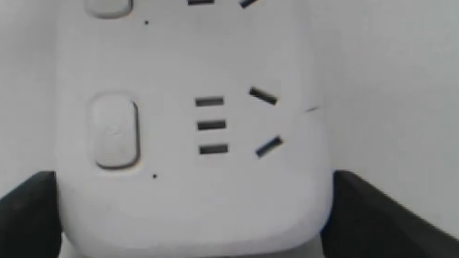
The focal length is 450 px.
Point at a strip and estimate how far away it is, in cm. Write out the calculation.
Position in the image: (193, 179)
Edge pixels: (57, 83), (316, 83)
Span in pixels = 316 - 57 = 259 px
Actual span ≈ 6.8 cm
Distance = focal length * actual span / span in pixels = 450 * 6.8 / 259 = 11.8 cm
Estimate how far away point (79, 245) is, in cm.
9.3
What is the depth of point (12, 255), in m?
0.076
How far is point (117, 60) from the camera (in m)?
0.120
